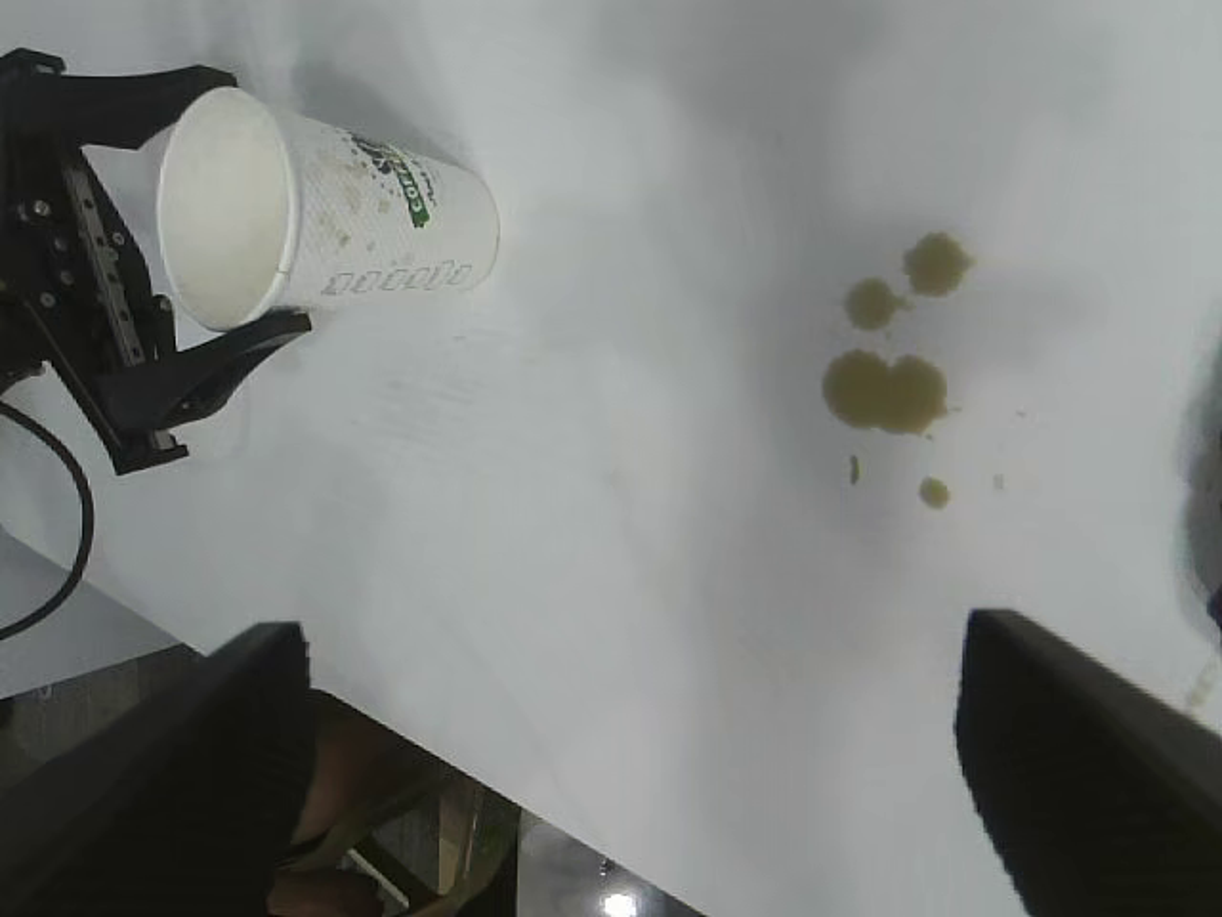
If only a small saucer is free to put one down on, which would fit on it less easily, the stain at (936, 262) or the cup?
the cup
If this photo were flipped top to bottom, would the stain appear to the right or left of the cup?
right
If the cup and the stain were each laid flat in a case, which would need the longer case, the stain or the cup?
the cup
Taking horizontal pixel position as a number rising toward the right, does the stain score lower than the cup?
no
